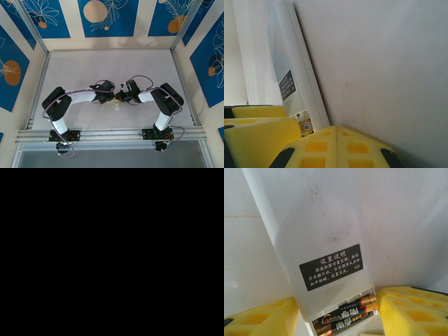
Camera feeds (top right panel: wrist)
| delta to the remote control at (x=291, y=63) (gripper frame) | 3.5cm left, 4.0cm up and 3.0cm forward |
